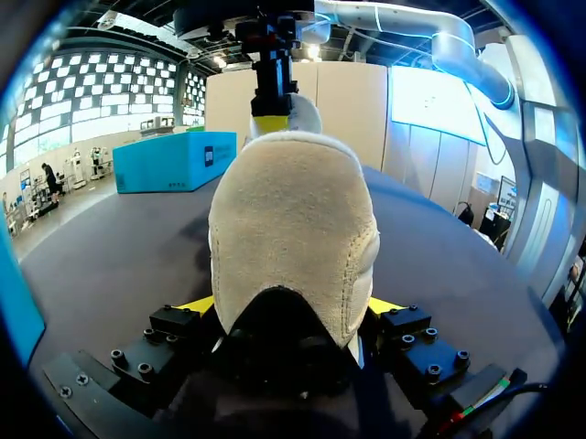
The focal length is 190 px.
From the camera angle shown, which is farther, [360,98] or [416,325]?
[360,98]

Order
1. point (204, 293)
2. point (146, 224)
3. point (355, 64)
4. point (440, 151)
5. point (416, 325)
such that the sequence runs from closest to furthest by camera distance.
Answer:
point (416, 325), point (204, 293), point (146, 224), point (355, 64), point (440, 151)

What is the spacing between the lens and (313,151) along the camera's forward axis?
2.62 inches

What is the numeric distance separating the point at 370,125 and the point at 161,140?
210.2cm

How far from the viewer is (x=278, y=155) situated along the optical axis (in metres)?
0.067

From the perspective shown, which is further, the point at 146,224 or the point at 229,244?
the point at 146,224

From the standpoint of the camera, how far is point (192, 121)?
15.269 ft

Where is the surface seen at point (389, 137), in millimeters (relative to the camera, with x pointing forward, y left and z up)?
(1817, -1099, 970)

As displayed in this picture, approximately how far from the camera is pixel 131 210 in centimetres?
29.6

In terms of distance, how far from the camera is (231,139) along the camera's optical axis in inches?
24.42

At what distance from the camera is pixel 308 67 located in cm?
173.6

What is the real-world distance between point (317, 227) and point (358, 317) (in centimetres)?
4.3

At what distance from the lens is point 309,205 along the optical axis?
0.224 ft

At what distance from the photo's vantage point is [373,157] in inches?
77.62

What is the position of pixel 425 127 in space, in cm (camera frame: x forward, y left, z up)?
(138.1, -130.5, 94.3)

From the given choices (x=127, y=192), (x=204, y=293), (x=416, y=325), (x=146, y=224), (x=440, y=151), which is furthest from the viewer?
(x=440, y=151)

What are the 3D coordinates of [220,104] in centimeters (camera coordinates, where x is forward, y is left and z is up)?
(220.7, 99.9, 167.4)

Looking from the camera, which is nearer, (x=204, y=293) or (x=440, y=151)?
(x=204, y=293)

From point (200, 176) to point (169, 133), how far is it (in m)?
4.000

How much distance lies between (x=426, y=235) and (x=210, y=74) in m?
6.881

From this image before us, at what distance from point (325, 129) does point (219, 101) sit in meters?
1.548

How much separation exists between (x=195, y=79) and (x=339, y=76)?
5206 mm

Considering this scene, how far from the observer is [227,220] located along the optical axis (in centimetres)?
7.2
